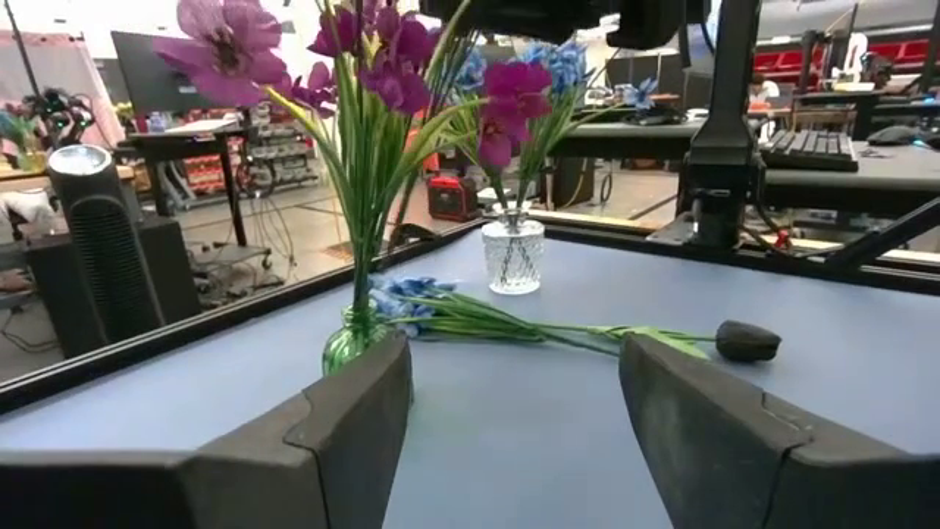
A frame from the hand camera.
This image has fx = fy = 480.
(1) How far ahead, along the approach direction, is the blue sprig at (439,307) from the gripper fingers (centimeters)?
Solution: 33.1 cm
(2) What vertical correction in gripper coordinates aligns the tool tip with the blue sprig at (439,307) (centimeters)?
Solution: down by 14.0 cm
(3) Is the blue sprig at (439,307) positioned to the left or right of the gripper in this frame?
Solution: left
